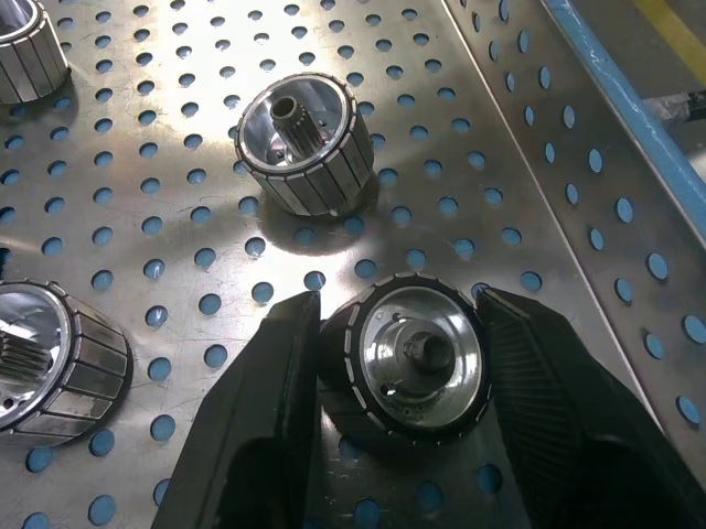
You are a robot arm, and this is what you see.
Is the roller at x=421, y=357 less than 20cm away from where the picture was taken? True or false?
True.
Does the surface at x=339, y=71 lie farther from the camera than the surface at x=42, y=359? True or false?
True.
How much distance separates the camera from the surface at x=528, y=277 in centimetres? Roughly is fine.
About 12cm.
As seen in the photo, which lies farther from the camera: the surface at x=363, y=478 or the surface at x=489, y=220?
The surface at x=489, y=220.
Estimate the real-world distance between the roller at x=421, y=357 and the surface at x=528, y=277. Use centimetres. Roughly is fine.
About 5cm.
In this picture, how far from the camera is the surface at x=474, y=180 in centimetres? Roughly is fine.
About 14cm.
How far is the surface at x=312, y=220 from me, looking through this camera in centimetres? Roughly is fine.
About 13cm.
